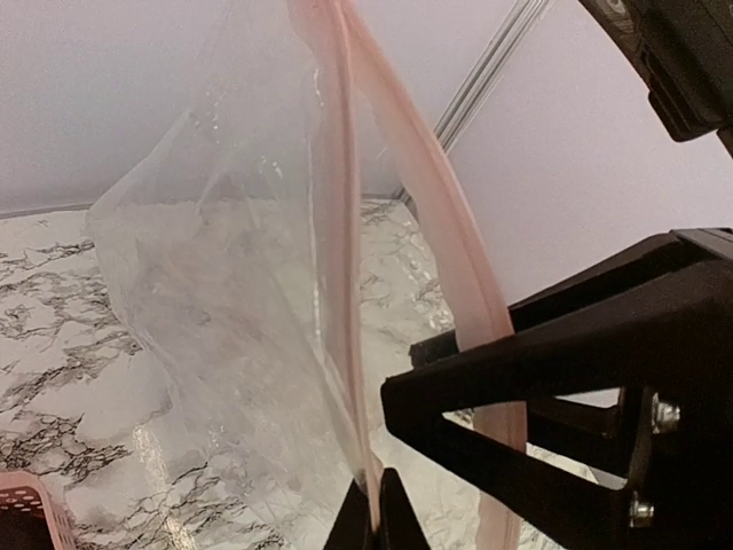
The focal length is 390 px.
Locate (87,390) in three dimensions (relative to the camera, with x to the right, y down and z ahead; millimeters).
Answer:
(-267, 100, 283)

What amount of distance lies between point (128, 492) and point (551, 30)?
82.0 cm

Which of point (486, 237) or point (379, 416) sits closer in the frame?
point (379, 416)

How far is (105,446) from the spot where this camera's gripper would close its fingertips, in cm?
30.4

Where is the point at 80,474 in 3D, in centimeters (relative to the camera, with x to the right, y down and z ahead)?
(-24.8, 16.3, 23.5)

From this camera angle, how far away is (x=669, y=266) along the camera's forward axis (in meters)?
0.069

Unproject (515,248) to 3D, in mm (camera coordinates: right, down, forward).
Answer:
(242, -59, 626)

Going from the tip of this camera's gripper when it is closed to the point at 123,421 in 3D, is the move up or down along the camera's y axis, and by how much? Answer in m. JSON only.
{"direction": "down", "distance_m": 0.072}

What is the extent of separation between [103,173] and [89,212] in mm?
54

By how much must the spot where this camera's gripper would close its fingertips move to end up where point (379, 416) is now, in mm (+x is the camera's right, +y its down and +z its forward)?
(6, 98, 327)

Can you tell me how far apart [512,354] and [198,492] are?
0.323m

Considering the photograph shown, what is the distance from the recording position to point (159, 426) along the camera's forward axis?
0.985 feet

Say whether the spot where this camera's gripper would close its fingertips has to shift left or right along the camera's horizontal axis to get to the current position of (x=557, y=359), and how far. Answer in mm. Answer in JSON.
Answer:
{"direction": "right", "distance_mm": 32}

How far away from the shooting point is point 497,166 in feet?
2.077

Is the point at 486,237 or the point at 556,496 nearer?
the point at 556,496

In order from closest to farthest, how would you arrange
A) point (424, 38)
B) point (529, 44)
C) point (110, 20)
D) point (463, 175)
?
1. point (110, 20)
2. point (424, 38)
3. point (529, 44)
4. point (463, 175)

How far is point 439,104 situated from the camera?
0.638 m

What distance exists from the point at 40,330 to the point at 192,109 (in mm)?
317

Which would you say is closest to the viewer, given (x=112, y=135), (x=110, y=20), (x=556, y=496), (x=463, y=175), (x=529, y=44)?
(x=556, y=496)

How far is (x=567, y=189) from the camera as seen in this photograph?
1.776 ft

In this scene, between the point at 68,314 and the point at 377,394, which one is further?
the point at 377,394

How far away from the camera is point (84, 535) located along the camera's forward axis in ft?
0.669

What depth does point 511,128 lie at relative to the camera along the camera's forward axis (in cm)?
60.1

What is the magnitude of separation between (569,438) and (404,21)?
0.561 meters

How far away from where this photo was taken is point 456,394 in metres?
0.083

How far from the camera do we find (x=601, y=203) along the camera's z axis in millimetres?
502

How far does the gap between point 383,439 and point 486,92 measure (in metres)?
0.590
